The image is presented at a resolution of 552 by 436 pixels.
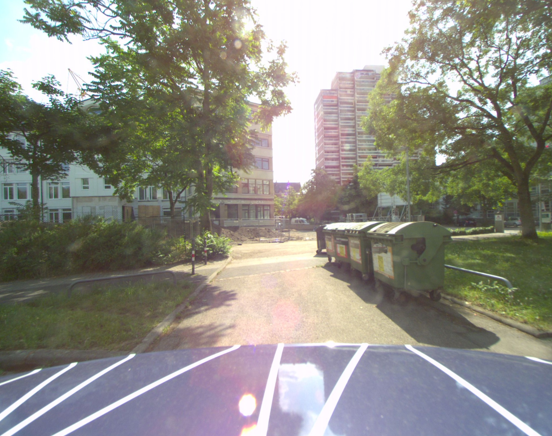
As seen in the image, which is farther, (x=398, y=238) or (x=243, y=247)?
(x=243, y=247)

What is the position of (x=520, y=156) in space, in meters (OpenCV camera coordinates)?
(14.46, -3.66, 14.31)

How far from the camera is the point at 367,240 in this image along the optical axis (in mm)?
5280

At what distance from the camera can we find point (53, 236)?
26.7ft

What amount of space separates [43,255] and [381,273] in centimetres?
1000

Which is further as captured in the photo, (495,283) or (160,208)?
(160,208)

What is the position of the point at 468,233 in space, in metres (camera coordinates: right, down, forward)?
(15.08, 1.23, 18.97)

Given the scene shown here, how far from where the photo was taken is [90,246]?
8.70 m

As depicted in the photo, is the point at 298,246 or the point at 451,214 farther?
the point at 451,214

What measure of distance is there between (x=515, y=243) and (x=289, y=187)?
1955 inches

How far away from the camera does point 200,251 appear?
10262 millimetres

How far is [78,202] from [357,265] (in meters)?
44.0

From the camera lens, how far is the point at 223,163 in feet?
26.7

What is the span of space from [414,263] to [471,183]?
16164 millimetres

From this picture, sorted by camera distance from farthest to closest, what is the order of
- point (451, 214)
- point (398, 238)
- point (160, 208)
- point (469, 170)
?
point (451, 214) → point (160, 208) → point (469, 170) → point (398, 238)

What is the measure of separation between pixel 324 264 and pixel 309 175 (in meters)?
43.3

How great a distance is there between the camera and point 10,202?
1576 inches

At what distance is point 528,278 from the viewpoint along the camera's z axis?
577cm

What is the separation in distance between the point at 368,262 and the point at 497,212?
58.7 meters

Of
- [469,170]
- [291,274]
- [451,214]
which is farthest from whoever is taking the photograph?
[451,214]

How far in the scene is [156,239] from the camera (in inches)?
364

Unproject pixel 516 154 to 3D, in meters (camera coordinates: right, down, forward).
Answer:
(14.73, -3.88, 14.79)

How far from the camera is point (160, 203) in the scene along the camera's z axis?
41052 mm
